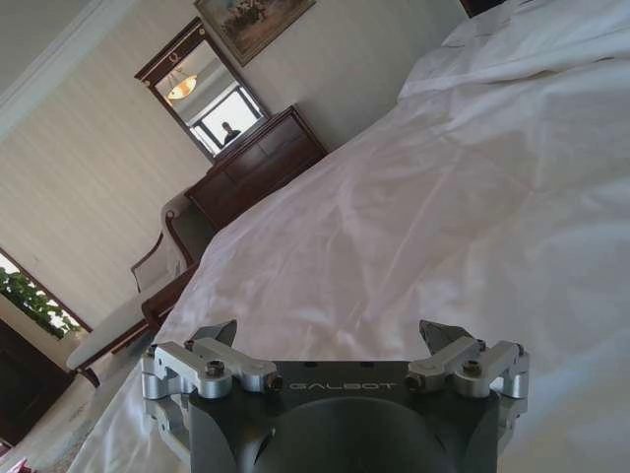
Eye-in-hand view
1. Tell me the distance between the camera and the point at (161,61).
Its depth is about 322 cm.
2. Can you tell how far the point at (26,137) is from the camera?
That's 355 cm.
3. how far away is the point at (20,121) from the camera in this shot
Roughly 349 cm from the viewpoint.
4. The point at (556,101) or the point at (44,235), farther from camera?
the point at (44,235)
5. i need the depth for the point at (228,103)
Close to 340 cm.
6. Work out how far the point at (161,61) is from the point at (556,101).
roughly 337 cm
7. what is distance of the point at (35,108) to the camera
Roughly 346 cm.
